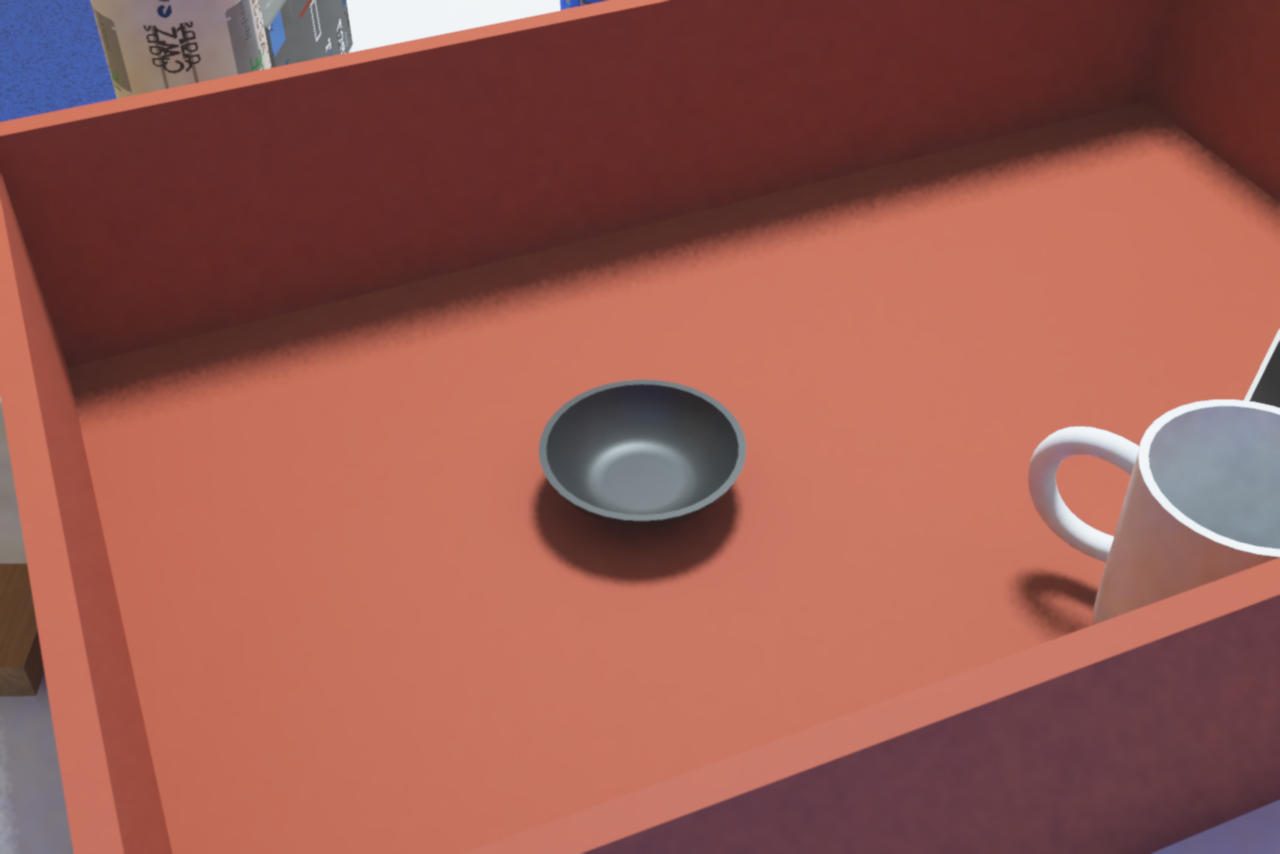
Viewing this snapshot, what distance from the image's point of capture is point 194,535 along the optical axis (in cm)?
59.1

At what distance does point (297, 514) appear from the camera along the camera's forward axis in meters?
0.599

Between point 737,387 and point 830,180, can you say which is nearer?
point 737,387

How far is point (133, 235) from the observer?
64.1cm

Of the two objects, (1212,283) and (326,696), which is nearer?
(326,696)

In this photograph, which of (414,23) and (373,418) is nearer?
(373,418)

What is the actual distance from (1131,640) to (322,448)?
353 millimetres

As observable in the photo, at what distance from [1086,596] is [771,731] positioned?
5.35 inches

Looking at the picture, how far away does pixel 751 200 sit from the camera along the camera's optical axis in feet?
2.503

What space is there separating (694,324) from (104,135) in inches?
10.38

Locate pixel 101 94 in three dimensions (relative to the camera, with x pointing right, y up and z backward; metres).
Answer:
(-0.917, 0.566, -2.564)

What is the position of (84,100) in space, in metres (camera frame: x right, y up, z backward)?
(-0.940, 0.553, -2.550)

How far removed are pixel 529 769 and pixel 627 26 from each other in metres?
0.339

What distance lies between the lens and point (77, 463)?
562mm

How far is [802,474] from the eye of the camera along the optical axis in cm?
61.4

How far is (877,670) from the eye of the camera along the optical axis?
0.538 m

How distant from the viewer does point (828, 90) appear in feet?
2.429

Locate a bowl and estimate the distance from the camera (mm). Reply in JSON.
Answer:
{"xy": [642, 453], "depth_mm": 618}
